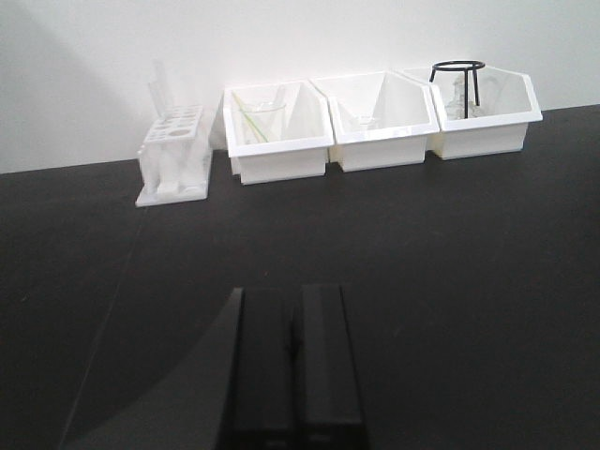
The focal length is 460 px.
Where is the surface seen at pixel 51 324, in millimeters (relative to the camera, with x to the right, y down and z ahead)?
(-215, 109, 423)

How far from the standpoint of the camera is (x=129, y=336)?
398 millimetres

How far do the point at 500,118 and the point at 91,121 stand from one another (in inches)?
26.94

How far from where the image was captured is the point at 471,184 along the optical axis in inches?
24.69

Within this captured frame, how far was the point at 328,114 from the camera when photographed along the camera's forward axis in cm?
68.0

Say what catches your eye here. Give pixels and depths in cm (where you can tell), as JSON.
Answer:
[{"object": "small clear glass", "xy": [361, 121]}, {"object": "black ring stand", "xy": [466, 94]}, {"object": "black worktop", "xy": [450, 244], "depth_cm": 48.9}, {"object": "white tube rack", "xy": [173, 155], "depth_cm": 65.1}]

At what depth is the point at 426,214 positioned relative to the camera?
0.559 metres

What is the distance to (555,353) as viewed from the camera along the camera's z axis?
33.6 centimetres

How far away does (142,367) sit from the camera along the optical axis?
1.188ft

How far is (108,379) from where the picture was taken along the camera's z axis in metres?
0.354

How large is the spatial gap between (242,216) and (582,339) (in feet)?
1.267

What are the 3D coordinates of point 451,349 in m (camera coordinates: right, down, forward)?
(0.122, 0.109, 0.349)

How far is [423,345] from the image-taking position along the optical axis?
356 millimetres

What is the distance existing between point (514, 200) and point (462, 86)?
0.245 m

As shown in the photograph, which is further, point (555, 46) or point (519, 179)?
point (555, 46)

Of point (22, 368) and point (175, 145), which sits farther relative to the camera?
point (175, 145)

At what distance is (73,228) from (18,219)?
10.1 centimetres

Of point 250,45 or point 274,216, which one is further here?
point 250,45
